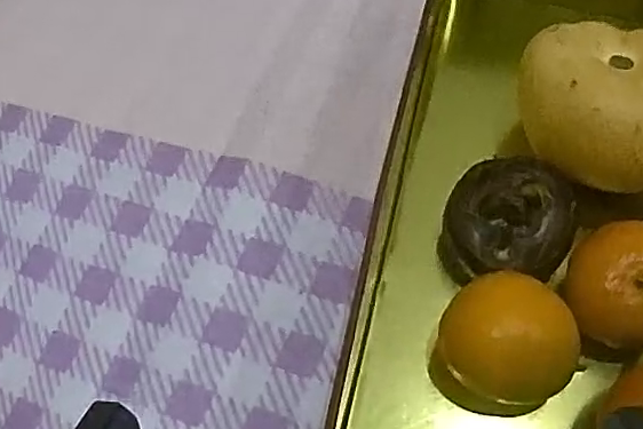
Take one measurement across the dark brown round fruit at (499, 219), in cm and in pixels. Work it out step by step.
Actual span: about 4.1 cm
Edge pixels: (442, 221), (575, 217)
Span in pixels = sqrt((575 - 442)^2 + (221 - 217)^2) = 133 px
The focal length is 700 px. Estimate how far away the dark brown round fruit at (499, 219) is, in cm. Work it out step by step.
Distance = focal length * actual span / span in pixels = 700 * 4.1 / 133 = 21.6 cm
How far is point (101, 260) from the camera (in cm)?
23.0
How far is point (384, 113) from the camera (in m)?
0.254
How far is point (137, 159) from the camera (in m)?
0.249
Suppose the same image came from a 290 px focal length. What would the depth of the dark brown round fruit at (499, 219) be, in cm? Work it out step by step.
Distance = focal length * actual span / span in pixels = 290 * 4.1 / 133 = 8.9 cm
